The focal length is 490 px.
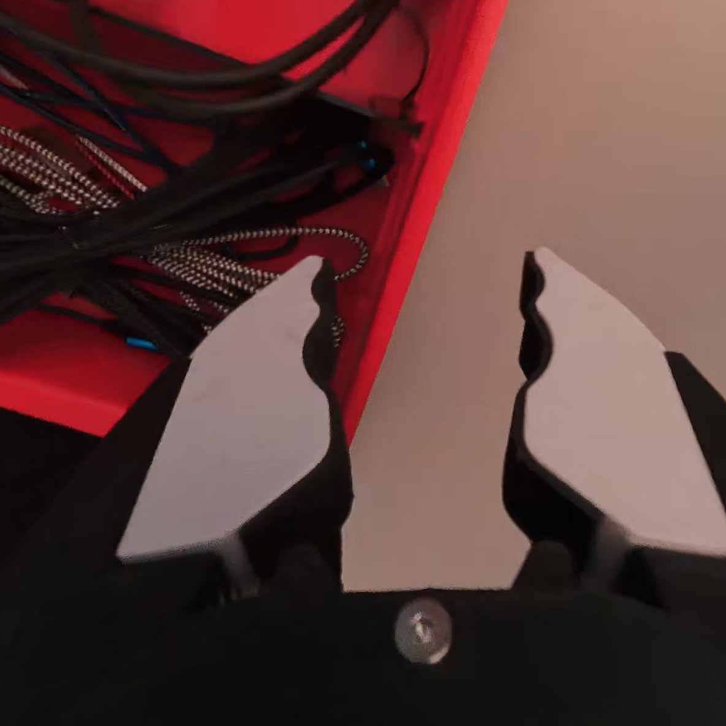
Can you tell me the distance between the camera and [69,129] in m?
0.194

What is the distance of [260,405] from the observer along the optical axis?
0.285 ft

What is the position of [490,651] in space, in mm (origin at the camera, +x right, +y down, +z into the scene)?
(13, 28, 52)

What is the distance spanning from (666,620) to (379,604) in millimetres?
30

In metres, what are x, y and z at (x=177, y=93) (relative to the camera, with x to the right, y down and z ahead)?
(-0.046, -0.070, 0.123)

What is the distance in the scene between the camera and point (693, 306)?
0.644 ft

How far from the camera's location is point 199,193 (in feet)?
0.535

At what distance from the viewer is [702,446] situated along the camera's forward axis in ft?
0.232

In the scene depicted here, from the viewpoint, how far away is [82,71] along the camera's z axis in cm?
18.0

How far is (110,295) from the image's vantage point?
0.589ft

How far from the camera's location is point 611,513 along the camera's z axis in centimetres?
6.5

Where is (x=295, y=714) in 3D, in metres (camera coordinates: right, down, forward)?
(-0.005, 0.031, 0.051)

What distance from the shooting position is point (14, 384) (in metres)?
0.208
